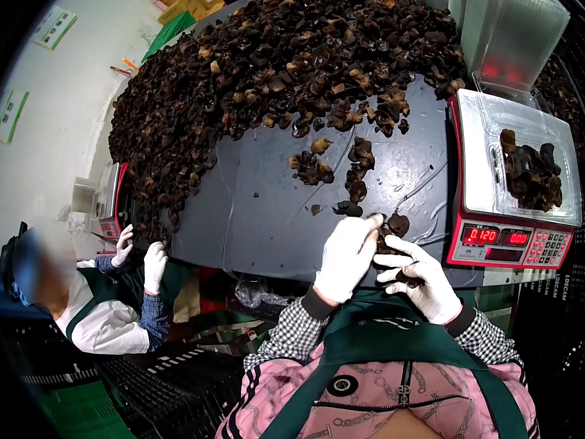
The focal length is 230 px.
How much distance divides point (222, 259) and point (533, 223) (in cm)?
65.9

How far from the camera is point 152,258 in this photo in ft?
1.889

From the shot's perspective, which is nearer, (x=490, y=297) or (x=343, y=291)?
(x=343, y=291)

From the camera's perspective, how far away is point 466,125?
0.252m

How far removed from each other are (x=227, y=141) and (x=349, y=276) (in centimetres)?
46.4

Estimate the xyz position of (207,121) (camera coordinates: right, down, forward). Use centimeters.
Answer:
(-24.1, -26.6, 54.8)

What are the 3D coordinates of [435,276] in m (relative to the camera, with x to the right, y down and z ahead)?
(0.206, 0.086, 0.271)

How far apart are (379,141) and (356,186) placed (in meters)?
0.112

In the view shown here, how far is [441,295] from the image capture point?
0.849 feet

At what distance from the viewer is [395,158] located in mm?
393

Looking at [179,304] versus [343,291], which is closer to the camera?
[343,291]

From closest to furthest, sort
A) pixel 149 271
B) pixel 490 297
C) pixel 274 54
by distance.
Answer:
pixel 274 54 < pixel 149 271 < pixel 490 297

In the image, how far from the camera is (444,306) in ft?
0.831

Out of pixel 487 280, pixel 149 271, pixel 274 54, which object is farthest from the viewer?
pixel 149 271

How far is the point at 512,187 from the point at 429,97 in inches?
10.96

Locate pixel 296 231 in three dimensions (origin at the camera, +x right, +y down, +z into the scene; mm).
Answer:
(8, 25, 463)

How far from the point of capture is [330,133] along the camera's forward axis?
452 millimetres

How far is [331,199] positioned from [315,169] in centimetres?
6.7

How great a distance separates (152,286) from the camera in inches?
22.82

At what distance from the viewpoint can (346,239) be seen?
331 millimetres

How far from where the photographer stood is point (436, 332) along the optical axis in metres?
0.225

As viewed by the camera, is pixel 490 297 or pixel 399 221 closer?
pixel 399 221

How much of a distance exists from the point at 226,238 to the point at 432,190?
0.464 meters
